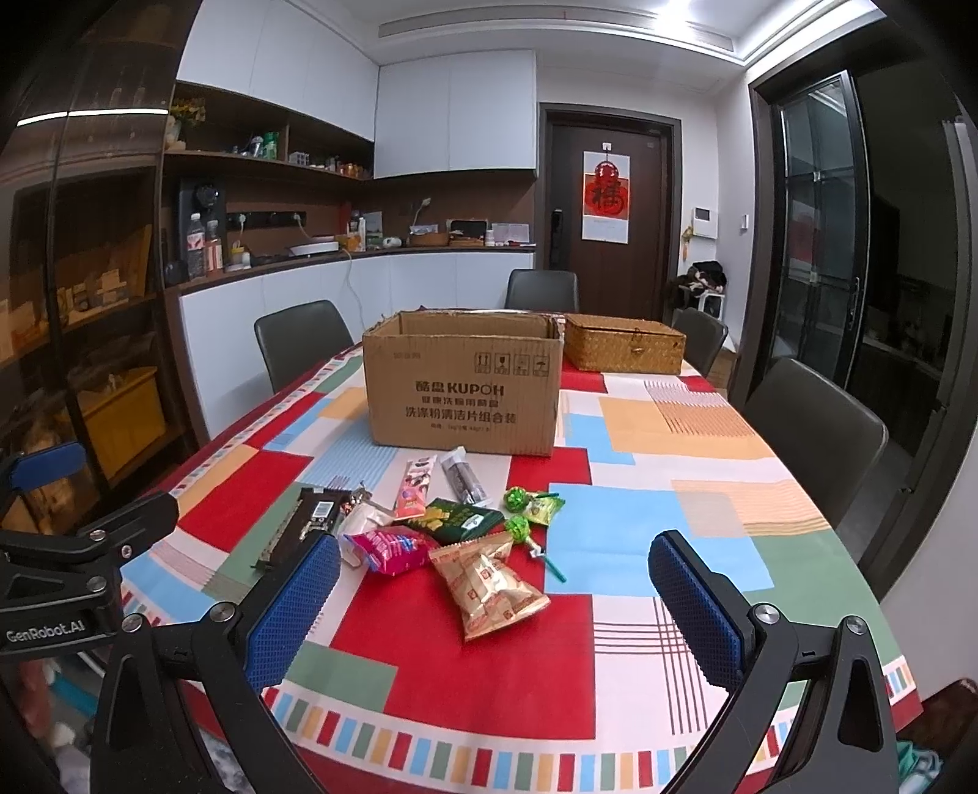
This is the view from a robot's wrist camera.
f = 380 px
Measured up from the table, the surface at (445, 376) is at 102 mm.
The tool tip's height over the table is 160 mm.
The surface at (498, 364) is 119 mm above the table.
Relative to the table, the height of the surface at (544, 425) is 46 mm.
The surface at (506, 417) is 53 mm above the table.
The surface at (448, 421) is 43 mm above the table.
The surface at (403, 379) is 96 mm above the table.
